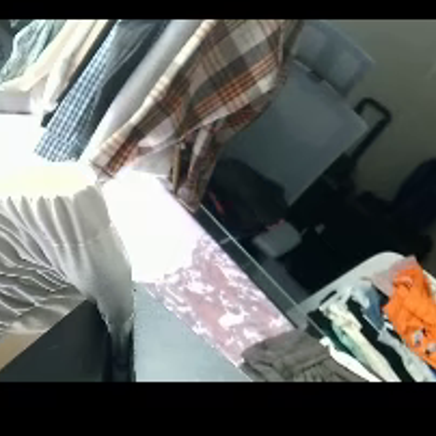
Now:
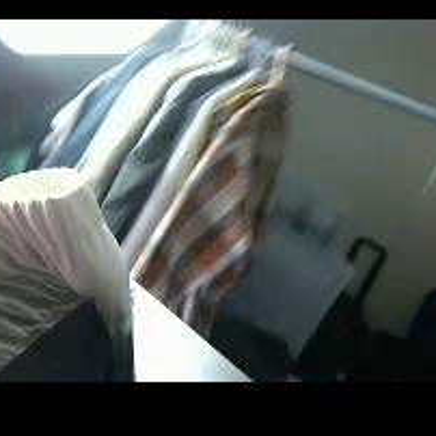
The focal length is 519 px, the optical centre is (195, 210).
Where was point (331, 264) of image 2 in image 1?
[336, 119]
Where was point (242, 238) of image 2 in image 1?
[266, 77]
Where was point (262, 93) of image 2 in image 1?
out of view
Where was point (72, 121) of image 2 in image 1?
out of view
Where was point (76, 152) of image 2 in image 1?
out of view
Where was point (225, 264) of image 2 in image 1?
[245, 101]
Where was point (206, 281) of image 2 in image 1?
[222, 117]
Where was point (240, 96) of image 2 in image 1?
out of view
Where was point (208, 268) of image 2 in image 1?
[226, 103]
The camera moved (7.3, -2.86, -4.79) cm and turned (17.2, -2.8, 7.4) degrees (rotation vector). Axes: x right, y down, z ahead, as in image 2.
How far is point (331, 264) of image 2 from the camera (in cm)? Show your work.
In image 1: (336, 119)
Lens distortion: small
Without the rotation = (336, 119) rotated by (-17.2, 2.8, -7.4) degrees = (359, 256)
Parallax in x = 359 - 331 = 28 px
Pixels from centre = 359 - 195 = 164 px
Depth = (focal length * move right - pixels from centre * move ahead) / parallax = (519 * 7.3 - 164 * (-4.79)) / 28 = (3788.7 - (-785.56)) / 28 = 4574.26 / 28 = 163.4 cm
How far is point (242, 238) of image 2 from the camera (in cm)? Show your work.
In image 1: (266, 77)
Lens distortion: small
Without the rotation = (266, 77) rotated by (-17.2, 2.8, -7.4) degrees = (282, 225)
Parallax in x = 282 - 242 = 40 px
Pixels from centre = 282 - 195 = 87 px
Depth = (focal length * move right - pixels from centre * move ahead) / parallax = (519 * 7.3 - 87 * (-4.79)) / 40 = (3788.7 - (-416.73)) / 40 = 4205.43 / 40 = 105.1 cm
